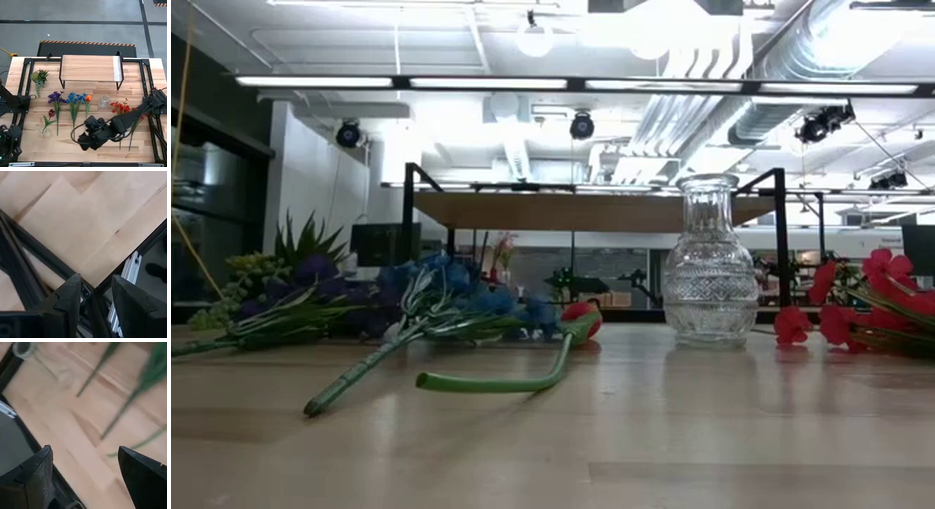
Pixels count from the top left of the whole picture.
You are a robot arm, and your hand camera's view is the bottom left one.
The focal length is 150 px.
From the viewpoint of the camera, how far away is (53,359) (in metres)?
0.406

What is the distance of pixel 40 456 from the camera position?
0.276 feet

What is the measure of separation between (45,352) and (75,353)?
4.00 inches

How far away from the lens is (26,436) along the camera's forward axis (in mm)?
408

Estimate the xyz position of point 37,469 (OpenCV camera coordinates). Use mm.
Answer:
(-22, 21, 70)

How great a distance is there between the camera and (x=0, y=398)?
0.478 meters

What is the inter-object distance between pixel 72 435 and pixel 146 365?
20.5 cm

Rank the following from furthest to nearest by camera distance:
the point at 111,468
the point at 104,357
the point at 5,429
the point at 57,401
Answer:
the point at 5,429
the point at 57,401
the point at 104,357
the point at 111,468

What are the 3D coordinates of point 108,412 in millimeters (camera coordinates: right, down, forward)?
(52, -27, 320)

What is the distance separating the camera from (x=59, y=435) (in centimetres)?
36.3

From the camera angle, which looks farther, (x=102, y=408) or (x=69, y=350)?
(x=69, y=350)

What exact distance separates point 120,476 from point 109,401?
0.155m

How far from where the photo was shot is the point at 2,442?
1568 millimetres

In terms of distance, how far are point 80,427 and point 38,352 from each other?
10.55 inches

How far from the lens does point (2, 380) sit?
45.6 cm

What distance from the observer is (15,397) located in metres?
0.449

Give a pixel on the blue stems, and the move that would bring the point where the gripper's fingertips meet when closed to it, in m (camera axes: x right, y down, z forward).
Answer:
[145,383], offset (0.111, -0.096, 0.175)

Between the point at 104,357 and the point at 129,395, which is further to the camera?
the point at 104,357
